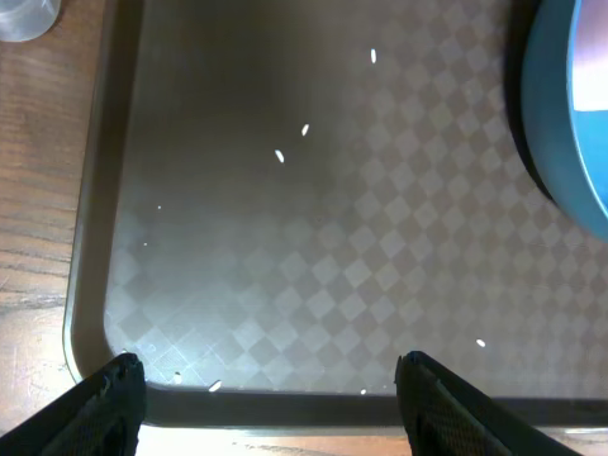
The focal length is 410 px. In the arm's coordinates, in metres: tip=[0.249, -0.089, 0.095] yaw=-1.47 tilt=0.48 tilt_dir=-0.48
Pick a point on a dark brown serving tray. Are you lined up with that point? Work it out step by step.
Dark brown serving tray: at (297, 251)
Where the gripper would land: (205, 288)
Offset right in the image ≈ 0.044 m
Offset up in the image ≈ 0.017 m
Image right, in the arm's axes = (cos(yaw), sin(yaw)) = (cos(-1.47), sin(-1.47)) = (0.101, -0.995)
Image up, in the arm's axes = (-sin(yaw), cos(yaw)) = (0.995, 0.101)
Move = offset right × image right + offset up × image up = 0.044 × (0.101, -0.995) + 0.017 × (0.995, 0.101) = (0.021, -0.042) m
Goal = tip + move = (0.249, -0.089) + (0.021, -0.042) = (0.270, -0.131) m
Length of the move = √(0.021² + (-0.042)²) = 0.047 m
Lined up (within 0.02 m)? 0.047 ≥ 0.02, so no
